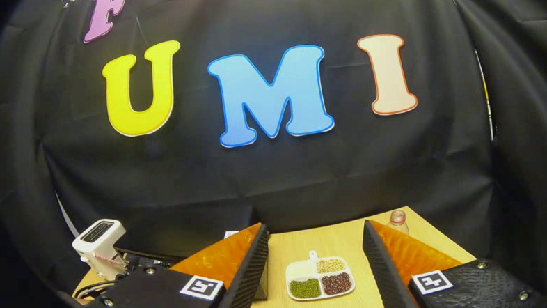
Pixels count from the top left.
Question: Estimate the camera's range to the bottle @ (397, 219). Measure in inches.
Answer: 14.3 inches

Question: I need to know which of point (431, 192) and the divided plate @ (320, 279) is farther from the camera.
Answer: Point (431, 192)

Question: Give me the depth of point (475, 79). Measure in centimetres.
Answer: 50.5 centimetres

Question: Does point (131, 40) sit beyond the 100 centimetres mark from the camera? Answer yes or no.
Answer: No

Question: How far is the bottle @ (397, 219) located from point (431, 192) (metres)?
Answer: 0.435 metres

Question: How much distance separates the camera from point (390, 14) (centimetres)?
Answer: 50.9 centimetres

